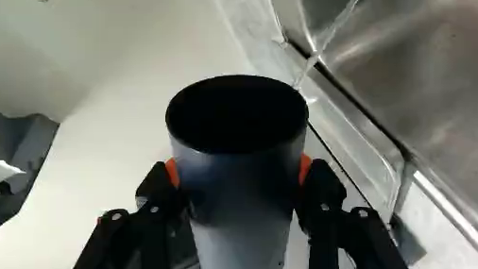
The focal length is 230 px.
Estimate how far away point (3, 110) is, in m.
0.447
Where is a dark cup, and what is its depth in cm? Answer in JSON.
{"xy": [236, 126], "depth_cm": 17.6}
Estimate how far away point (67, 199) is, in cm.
66.9
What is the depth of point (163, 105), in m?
0.546
